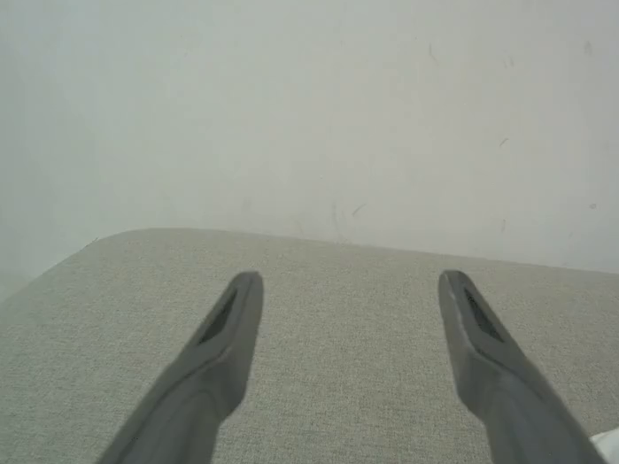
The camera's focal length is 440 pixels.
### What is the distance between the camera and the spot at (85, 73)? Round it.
0.66 meters

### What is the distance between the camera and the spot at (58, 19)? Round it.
0.63 meters

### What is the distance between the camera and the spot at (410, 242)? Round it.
0.68 meters

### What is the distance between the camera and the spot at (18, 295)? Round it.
0.46 meters

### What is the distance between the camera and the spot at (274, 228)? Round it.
0.72 meters

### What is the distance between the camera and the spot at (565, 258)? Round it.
0.65 meters

